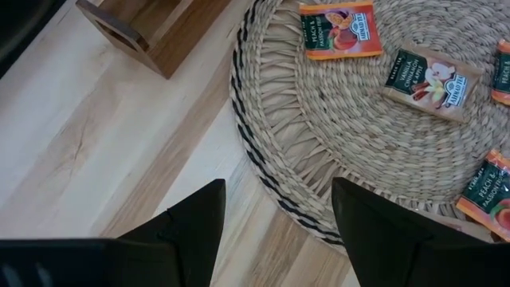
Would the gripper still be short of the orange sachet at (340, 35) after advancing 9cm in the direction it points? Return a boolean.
true
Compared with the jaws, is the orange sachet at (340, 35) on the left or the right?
right
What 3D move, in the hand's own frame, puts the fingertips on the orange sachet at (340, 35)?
right 7.3cm; up 7.2cm; forward 18.3cm
